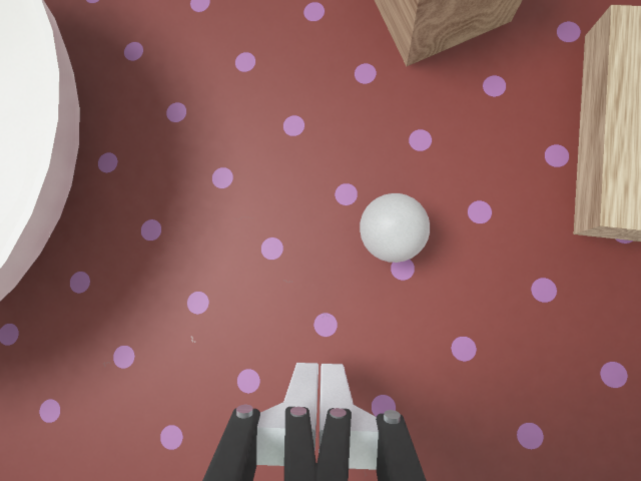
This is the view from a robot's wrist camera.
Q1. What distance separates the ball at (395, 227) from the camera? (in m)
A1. About 0.154 meters

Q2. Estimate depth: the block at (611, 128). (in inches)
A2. About 6.2 inches

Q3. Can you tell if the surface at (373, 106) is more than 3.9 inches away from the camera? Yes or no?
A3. Yes

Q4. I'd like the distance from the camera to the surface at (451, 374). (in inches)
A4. About 6.7 inches

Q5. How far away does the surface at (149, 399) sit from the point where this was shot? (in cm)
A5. About 18.2 centimeters

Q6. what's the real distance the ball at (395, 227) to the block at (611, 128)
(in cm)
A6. About 9.1 centimeters

